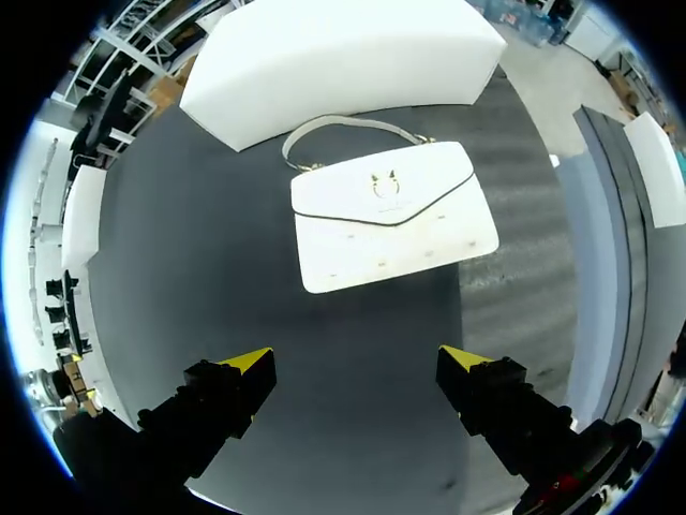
Now find how far the desk @ <323, 323> is from the white bag @ <386, 215>. (Unit: inches) Digits only. 6.1
Is the white bag @ <386, 215> at a shallower depth than the spot at <229, 182>? yes
distance camera the desk @ <323, 323>
(Unit: inches) Digits only. 10.8
What's farther from the viewpoint: the spot at <316, 277> or the spot at <403, 141>? spot at <403, 141>
Compare the depth of the spot at <268, 84> and the spot at <396, 129>; which is closer to the camera? spot at <268, 84>
Depth of the spot at <299, 304> from the viewer, in inches? Digits only. 11.0
Estimate the distance between the camera and the spot at <421, 327>. (Unit: inches) Digits only. 10.2
